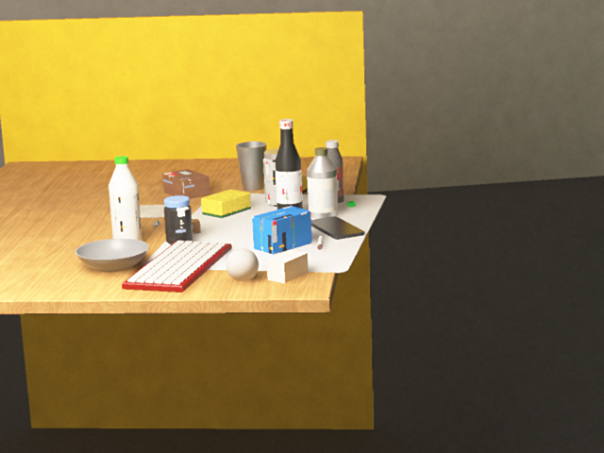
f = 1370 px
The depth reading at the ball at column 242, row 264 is 2.73 metres.
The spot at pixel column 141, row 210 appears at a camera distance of 3.32 metres.
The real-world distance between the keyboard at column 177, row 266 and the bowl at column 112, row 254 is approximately 0.19 metres.
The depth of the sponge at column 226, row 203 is 3.23 metres.
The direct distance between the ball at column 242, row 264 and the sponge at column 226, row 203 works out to 0.52 metres.
